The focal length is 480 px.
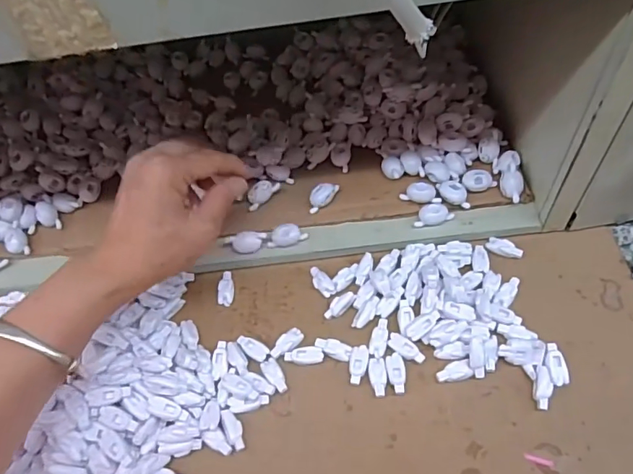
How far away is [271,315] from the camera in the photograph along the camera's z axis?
1.285ft

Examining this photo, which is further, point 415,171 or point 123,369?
point 415,171

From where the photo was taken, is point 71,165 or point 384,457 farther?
point 71,165

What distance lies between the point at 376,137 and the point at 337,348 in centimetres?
20.7

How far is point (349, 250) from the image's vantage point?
412mm

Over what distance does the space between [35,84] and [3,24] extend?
322 millimetres

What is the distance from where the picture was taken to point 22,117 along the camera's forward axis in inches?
18.49

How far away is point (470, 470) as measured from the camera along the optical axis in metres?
0.312

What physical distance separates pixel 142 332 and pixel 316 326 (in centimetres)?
13.2

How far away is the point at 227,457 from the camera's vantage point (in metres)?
0.330

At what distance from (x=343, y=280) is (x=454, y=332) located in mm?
96

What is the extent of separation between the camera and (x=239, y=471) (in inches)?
12.82

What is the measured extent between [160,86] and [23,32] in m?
0.311

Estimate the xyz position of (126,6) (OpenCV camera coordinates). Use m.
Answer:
(-0.088, -0.107, 0.223)

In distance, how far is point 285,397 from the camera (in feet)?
1.156

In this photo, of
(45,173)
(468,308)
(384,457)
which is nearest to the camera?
(384,457)

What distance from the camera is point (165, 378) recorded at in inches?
13.30

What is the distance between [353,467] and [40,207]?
0.353m

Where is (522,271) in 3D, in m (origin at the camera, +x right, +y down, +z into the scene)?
(0.166, 0.028, 0.388)

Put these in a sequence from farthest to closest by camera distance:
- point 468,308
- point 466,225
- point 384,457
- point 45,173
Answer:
1. point 45,173
2. point 466,225
3. point 468,308
4. point 384,457

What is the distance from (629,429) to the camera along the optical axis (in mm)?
316

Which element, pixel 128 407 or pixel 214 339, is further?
pixel 214 339

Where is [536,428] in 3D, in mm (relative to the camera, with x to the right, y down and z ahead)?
(147, 128, 323)
